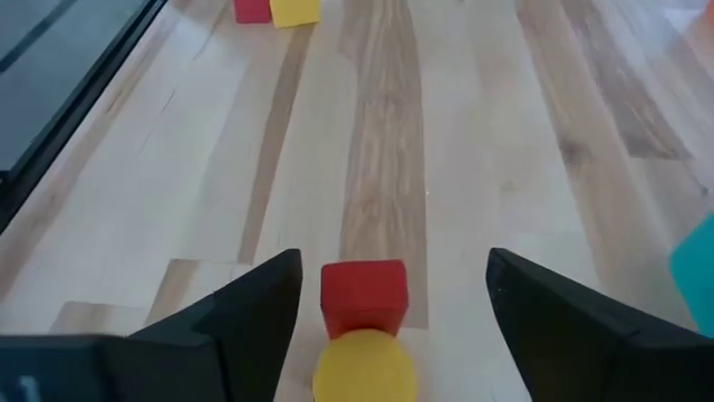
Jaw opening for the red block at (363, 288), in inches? Approx. 0.9 inches.
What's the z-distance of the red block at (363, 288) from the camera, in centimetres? Approx. 10.1 centimetres.
